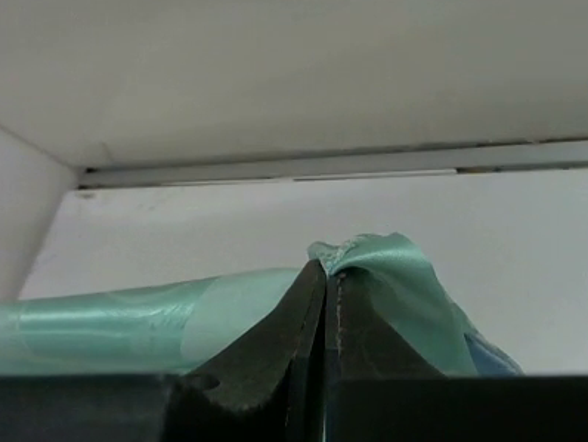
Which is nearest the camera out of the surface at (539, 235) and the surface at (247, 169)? The surface at (539, 235)
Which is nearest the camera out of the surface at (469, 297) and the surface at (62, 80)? The surface at (469, 297)
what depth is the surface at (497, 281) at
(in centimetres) Roughly 45.2 cm
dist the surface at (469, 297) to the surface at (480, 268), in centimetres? Roughly 2.6 cm
